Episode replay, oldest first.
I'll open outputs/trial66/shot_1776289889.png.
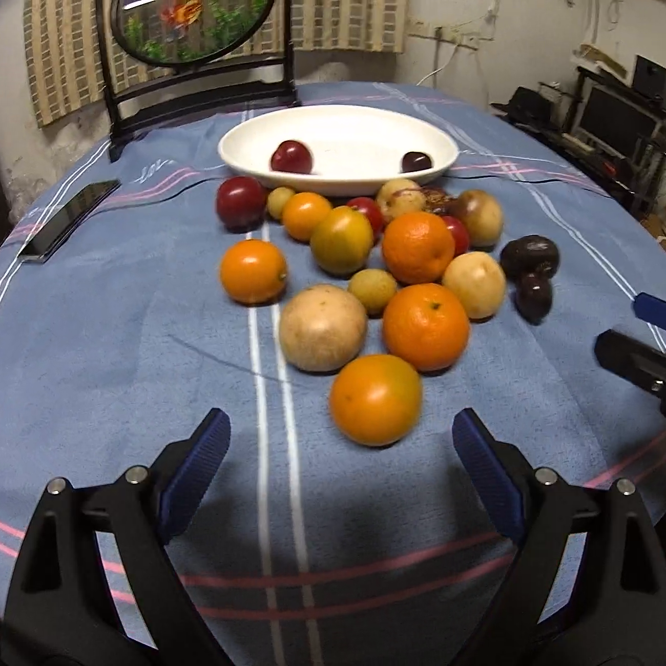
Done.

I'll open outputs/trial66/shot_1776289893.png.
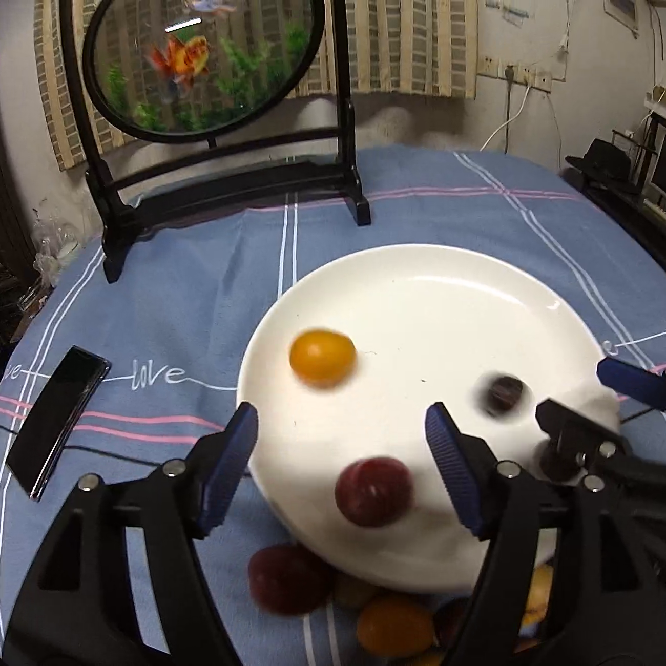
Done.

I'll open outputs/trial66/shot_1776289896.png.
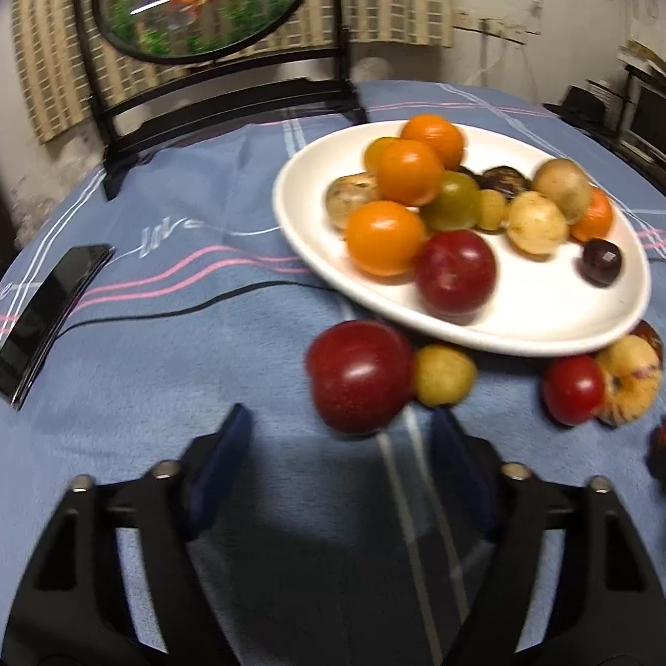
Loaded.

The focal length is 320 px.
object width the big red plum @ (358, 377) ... 1.3 inches
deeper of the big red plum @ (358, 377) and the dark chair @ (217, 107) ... the dark chair
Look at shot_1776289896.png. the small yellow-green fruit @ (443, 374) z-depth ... 4.2 inches
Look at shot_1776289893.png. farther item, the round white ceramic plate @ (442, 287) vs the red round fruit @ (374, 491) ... the round white ceramic plate
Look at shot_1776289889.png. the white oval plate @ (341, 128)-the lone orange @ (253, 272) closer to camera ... the lone orange
